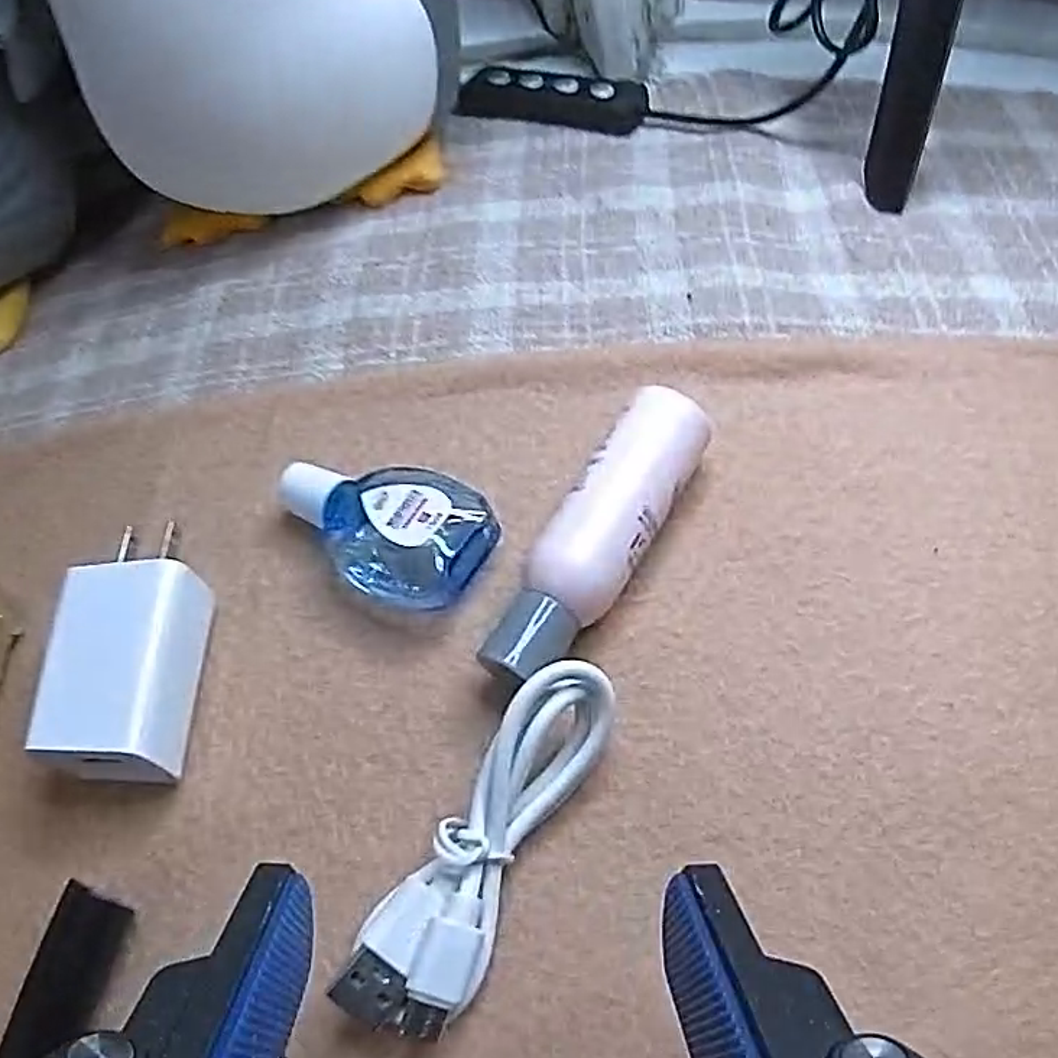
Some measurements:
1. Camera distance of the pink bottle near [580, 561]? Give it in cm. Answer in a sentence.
Seen from the camera, the pink bottle near [580, 561] lies at a depth of 17.6 cm.
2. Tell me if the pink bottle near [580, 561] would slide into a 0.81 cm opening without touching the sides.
No.
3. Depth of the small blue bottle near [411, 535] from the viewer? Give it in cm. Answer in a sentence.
The camera is separated from the small blue bottle near [411, 535] by 18.7 cm.
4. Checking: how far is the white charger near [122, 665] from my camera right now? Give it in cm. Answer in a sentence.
The distance from the camera to the white charger near [122, 665] is 18.4 cm.
